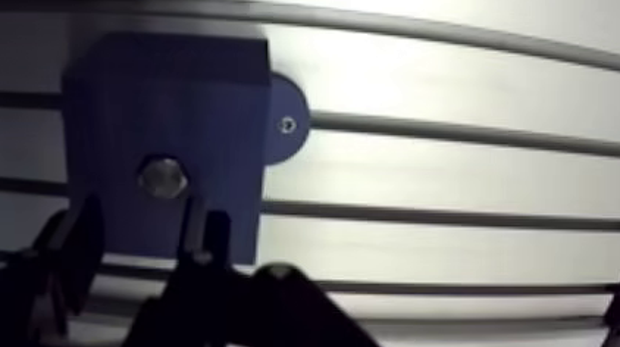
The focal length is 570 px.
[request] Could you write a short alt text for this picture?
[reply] Gripper by a bolted block on a rack
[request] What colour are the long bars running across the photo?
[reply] The long bars are grey.
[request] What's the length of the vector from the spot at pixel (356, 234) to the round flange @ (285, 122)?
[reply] 79 mm
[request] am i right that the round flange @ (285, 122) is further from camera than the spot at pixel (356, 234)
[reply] No
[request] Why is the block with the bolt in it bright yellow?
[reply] It's dark blue, not yellow.
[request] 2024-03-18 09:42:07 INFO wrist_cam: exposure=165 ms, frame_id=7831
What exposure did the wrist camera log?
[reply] 165 ms
